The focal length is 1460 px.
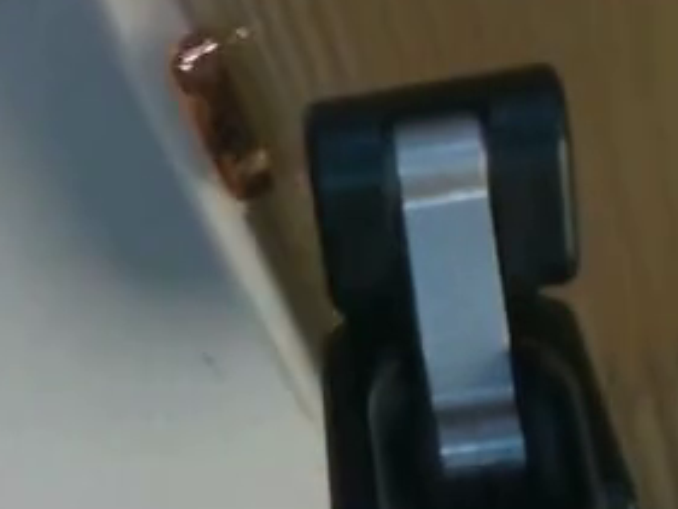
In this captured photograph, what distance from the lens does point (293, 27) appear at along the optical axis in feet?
0.998

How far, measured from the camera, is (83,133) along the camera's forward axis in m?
0.493

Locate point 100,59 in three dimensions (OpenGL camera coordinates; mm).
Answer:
(-78, 64, -483)

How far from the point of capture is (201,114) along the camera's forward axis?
33.8cm

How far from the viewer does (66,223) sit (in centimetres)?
50.6

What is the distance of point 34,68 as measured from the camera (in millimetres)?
475

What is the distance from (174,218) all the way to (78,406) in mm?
83

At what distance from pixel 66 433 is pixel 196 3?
0.860 ft

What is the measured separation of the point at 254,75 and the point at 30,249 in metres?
0.204

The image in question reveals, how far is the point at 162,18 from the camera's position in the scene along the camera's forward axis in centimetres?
33.4

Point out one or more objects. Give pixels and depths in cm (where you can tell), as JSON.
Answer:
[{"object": "copper handle", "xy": [218, 109], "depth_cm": 33.8}, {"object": "ribbed lid", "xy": [604, 18]}]

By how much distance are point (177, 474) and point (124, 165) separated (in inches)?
5.53

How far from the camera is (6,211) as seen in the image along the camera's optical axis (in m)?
0.494

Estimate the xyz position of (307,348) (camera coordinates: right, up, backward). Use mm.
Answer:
(-8, -26, -400)

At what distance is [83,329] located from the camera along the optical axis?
1.737 ft

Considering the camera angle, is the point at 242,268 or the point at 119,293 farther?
the point at 119,293
